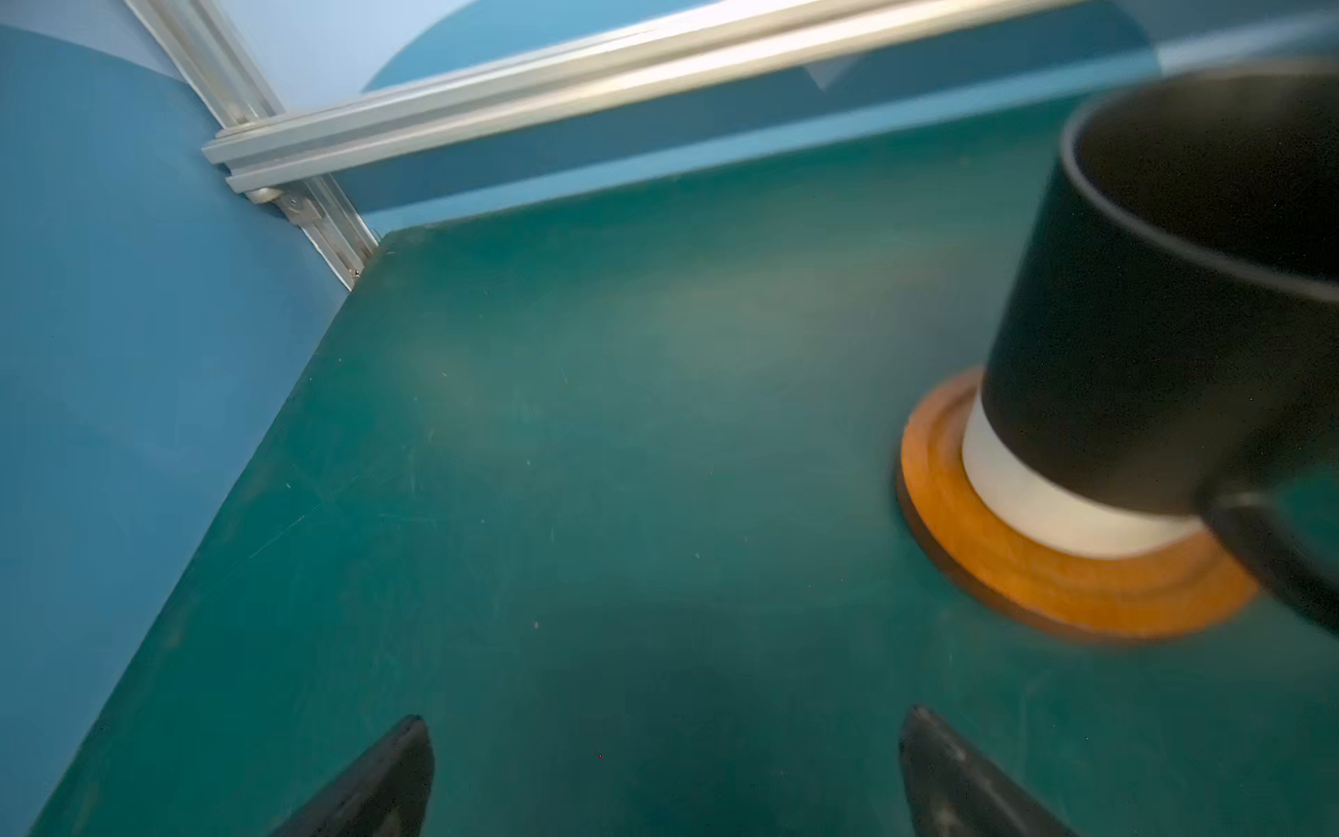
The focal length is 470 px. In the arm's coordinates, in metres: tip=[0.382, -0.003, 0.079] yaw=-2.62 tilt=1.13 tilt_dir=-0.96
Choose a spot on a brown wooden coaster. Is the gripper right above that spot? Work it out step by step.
Brown wooden coaster: at (1174, 591)
Where the gripper would land: (698, 774)
Error right in the picture ≈ 0.152 m
Error up in the picture ≈ 0.041 m
Picture right, in the arm's axes = (cos(yaw), sin(yaw)) = (cos(-2.62), sin(-2.62)) = (-0.867, -0.498)
Picture up, in the arm's axes = (-sin(yaw), cos(yaw)) = (0.498, -0.867)
Move = error right × picture right + error up × picture up = 0.152 × (-0.867, -0.498) + 0.041 × (0.498, -0.867) = (-0.111, -0.111) m
Goal = tip + move = (0.382, -0.003) + (-0.111, -0.111) = (0.271, -0.114) m
Length of the move = √((-0.111)² + (-0.111)²) = 0.157 m
Lined up (within 0.02 m)? 0.157 ≥ 0.02, so no
